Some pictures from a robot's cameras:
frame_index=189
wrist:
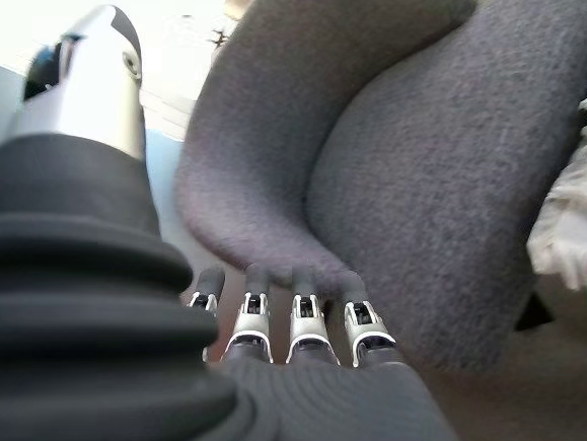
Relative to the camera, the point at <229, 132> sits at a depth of 848 millimetres.
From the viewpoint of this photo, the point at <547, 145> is 405 millimetres away.
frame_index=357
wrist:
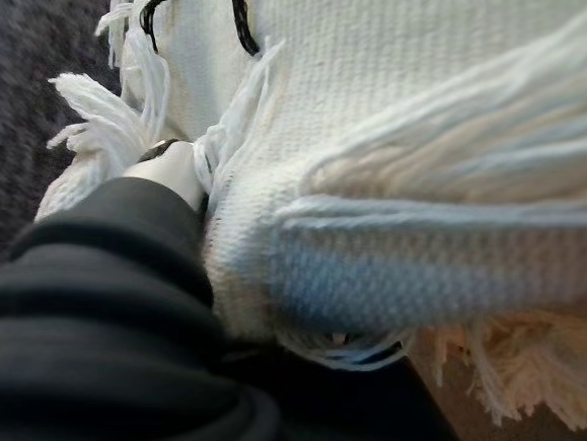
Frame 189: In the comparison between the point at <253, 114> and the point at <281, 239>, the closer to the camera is the point at <281, 239>.
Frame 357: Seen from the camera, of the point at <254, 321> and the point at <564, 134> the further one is the point at <254, 321>.
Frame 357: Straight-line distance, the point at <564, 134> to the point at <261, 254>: 55 millimetres.
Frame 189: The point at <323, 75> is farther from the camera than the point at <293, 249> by 298 millimetres.
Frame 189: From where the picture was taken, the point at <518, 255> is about 412 millimetres away.
